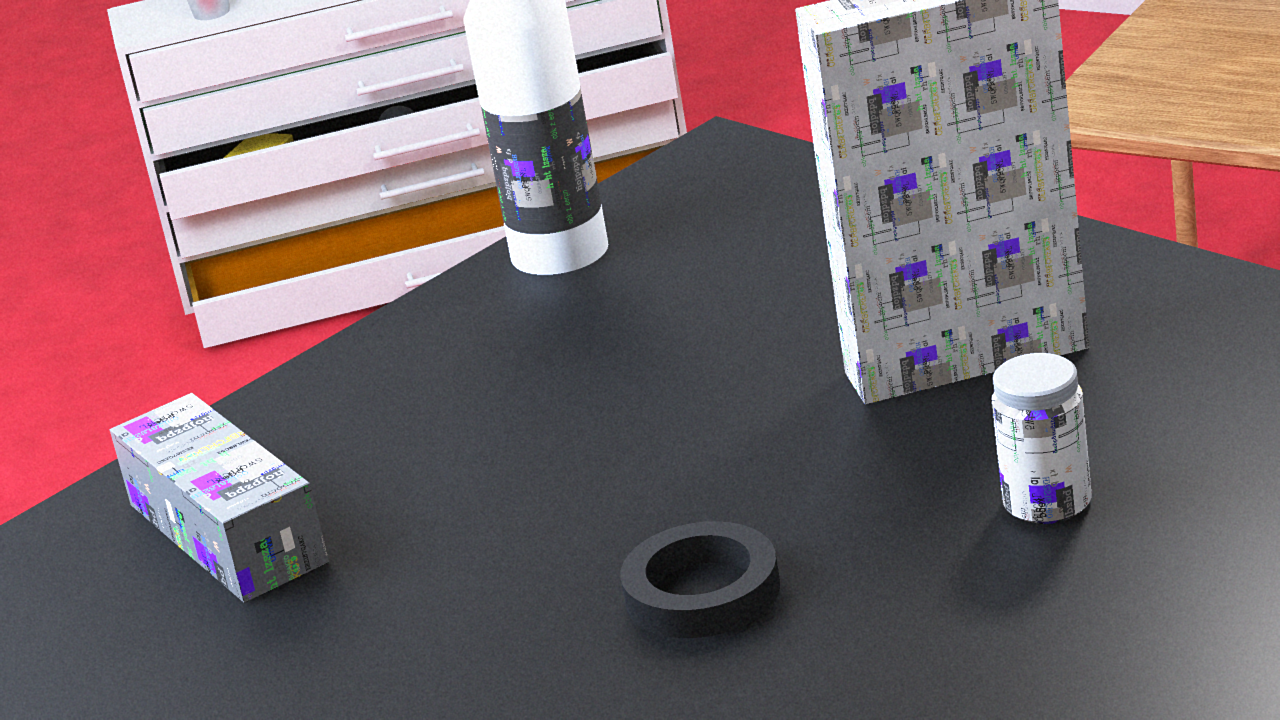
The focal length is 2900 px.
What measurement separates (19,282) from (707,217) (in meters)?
2.283

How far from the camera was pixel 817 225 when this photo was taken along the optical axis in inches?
100.80

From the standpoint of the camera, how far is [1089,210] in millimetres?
4286

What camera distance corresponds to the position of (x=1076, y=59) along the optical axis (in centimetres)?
475.5

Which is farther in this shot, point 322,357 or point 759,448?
point 322,357

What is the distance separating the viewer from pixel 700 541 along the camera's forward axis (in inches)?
83.03

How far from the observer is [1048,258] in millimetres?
2255

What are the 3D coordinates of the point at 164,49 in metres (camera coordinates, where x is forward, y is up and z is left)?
(4.235, 0.453, 0.693)

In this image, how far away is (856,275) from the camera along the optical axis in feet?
7.298

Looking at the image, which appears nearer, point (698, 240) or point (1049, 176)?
point (1049, 176)

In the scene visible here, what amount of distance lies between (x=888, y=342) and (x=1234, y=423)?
27.2 cm

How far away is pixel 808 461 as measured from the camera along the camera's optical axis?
7.279 feet

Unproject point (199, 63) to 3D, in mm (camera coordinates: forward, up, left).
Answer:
(4256, 435, 646)

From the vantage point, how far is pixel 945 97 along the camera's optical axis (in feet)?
7.127

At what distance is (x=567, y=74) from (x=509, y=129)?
6.9cm

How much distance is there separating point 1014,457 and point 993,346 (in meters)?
0.226

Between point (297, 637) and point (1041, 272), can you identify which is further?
point (1041, 272)
